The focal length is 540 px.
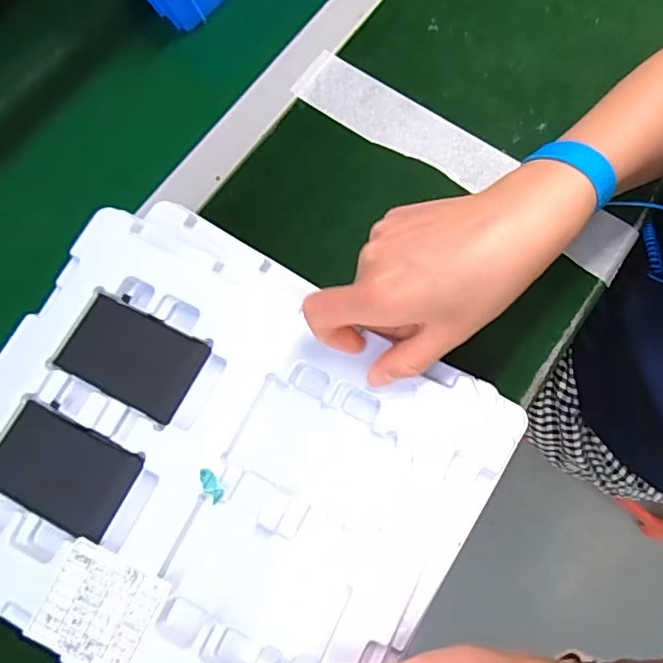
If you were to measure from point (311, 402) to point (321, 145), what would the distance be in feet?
0.76

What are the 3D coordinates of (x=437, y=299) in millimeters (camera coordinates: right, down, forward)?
(54, -17, 262)

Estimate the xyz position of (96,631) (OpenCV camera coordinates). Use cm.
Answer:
(-11.2, 14.9, 32.9)

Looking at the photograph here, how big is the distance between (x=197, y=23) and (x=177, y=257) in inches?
10.35

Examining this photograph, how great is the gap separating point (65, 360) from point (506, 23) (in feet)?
1.37

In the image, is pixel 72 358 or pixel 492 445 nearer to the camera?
pixel 492 445

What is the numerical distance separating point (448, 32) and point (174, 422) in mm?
374

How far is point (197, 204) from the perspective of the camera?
1.496 feet

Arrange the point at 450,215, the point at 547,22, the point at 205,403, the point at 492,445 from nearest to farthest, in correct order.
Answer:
the point at 450,215 < the point at 492,445 < the point at 205,403 < the point at 547,22

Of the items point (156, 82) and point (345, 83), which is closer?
point (345, 83)

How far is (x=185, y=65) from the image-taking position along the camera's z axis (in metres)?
0.53

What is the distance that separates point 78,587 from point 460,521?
8.01 inches

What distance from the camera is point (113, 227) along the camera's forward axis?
0.38 meters

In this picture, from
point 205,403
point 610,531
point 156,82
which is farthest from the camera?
point 610,531

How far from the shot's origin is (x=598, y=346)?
444mm

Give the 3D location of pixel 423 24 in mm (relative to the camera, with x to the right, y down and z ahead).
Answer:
(81, -271, 443)

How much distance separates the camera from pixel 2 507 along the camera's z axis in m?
0.36

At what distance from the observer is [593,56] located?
402mm

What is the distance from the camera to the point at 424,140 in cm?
42.6

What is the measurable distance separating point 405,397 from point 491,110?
0.860ft

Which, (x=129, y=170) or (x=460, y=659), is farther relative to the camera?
(x=129, y=170)

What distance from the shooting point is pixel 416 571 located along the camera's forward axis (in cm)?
30.3

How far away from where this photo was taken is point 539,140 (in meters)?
0.40
